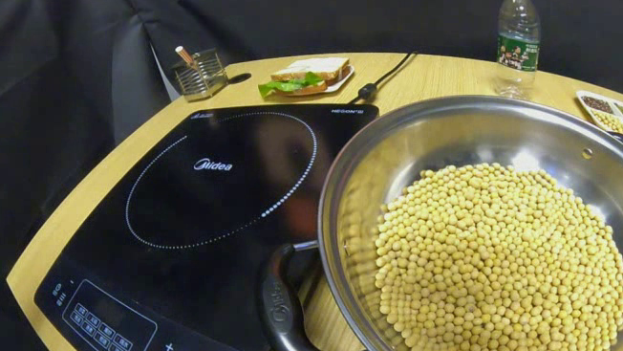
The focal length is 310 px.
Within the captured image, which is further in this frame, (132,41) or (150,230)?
(132,41)

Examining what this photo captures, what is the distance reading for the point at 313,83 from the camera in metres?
0.448

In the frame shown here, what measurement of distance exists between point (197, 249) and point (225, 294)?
0.050 m

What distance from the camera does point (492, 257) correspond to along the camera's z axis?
177 millimetres

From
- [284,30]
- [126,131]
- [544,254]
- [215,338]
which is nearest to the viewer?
[215,338]

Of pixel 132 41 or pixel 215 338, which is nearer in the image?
pixel 215 338

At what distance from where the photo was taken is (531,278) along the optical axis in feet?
0.515

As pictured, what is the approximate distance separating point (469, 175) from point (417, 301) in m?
0.130

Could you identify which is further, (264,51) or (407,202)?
(264,51)

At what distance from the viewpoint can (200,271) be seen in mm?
187

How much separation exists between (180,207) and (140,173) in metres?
0.108

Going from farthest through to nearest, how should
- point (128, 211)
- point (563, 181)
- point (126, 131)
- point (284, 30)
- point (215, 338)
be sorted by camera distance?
point (126, 131) → point (284, 30) → point (128, 211) → point (563, 181) → point (215, 338)

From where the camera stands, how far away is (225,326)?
0.151 metres

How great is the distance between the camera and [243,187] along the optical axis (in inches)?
9.77

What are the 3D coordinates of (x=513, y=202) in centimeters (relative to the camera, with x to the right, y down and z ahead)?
(16.2, 1.7, 20.6)

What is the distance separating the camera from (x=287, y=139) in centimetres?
29.3

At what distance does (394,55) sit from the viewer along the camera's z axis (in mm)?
599

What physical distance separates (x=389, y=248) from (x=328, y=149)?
114mm

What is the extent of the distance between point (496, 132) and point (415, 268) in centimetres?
15.6

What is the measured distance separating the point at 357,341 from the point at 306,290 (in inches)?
2.06

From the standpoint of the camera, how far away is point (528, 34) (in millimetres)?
305

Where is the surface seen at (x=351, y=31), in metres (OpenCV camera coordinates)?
(0.092, -0.416, 0.685)

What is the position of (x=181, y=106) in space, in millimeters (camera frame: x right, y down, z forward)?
(-273, -176, 596)
